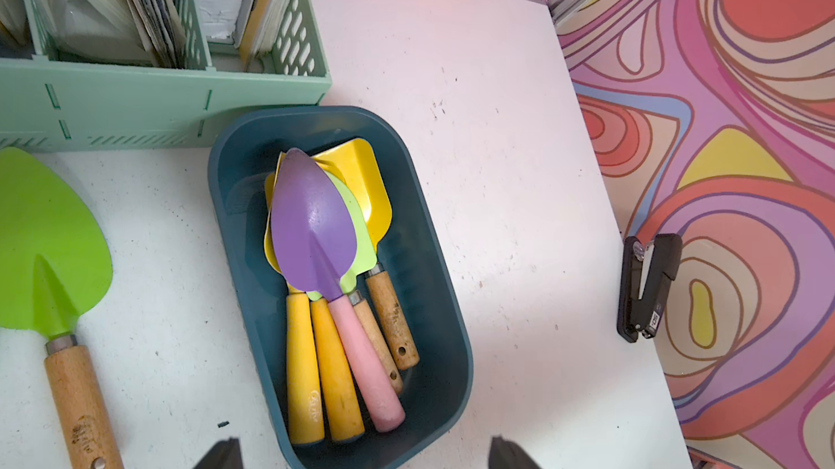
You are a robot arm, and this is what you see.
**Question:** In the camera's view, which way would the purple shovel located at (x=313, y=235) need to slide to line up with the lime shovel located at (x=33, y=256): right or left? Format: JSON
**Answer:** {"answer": "left"}

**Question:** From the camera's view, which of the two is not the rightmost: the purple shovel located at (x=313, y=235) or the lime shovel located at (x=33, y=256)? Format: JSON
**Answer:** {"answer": "the lime shovel"}

